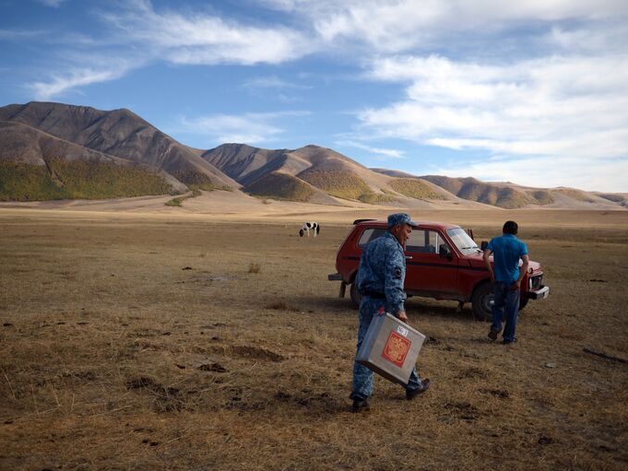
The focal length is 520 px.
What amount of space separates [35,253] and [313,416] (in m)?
19.7

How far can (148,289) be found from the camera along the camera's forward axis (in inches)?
497

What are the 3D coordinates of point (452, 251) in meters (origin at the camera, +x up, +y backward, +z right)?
(-0.30, -9.98, 2.67)

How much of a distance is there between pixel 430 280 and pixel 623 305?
15.9 feet

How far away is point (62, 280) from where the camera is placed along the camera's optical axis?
1369cm

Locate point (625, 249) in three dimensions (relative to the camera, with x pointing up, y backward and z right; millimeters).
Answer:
(-760, -28609, 17175)

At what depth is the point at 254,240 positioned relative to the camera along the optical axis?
112 feet

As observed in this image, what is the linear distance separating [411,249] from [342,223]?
56571mm

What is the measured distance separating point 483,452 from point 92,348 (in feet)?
17.6

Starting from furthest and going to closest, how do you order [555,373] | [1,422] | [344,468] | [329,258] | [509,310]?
[329,258] > [509,310] > [555,373] > [1,422] > [344,468]

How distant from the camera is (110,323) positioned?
8710 millimetres

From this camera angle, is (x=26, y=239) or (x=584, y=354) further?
(x=26, y=239)

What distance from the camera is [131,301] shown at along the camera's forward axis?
36.2 feet

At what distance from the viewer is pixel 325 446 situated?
14.6ft

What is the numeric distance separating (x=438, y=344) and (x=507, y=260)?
5.44 ft

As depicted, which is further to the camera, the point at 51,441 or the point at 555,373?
the point at 555,373

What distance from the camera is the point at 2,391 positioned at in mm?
5601

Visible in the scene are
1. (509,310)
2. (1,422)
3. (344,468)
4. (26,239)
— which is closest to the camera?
(344,468)

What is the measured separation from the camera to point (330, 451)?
14.3ft

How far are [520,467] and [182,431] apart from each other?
9.51ft

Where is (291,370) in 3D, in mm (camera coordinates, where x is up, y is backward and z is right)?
(-1707, -6553, -281)

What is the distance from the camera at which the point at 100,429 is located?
4.72 metres

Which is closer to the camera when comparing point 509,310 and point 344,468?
point 344,468
